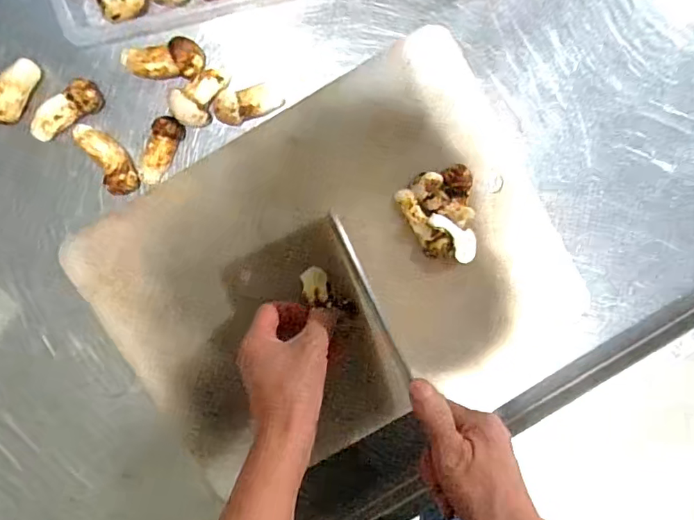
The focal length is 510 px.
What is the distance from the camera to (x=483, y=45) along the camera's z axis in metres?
0.44

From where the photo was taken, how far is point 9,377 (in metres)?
0.48

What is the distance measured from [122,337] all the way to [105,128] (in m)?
0.18

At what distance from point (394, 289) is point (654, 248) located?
23.7 centimetres

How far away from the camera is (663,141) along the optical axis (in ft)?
1.47

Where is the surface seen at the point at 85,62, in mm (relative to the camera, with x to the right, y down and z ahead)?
(-217, -163, 426)

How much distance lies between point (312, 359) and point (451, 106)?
24.4cm

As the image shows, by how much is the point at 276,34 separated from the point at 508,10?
7.83 inches

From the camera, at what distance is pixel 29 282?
0.46 metres

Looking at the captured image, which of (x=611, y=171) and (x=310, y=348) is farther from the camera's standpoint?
(x=611, y=171)

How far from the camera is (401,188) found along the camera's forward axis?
441mm

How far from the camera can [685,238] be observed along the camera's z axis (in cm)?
46.0

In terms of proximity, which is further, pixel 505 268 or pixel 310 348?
pixel 505 268

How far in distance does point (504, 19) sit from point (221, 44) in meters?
0.24

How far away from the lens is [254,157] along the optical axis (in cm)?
43.5

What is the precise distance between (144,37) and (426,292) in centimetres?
32.3

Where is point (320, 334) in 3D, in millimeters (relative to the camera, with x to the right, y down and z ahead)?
(-20, 57, 397)

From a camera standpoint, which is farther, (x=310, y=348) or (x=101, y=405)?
(x=101, y=405)

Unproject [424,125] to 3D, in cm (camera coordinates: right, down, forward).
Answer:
(6.6, -11.4, 43.1)

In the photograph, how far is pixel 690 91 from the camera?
0.44m

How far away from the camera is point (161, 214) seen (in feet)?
1.46

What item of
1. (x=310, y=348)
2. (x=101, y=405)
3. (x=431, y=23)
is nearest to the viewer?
(x=310, y=348)

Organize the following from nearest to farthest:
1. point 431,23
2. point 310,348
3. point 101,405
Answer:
1. point 310,348
2. point 431,23
3. point 101,405
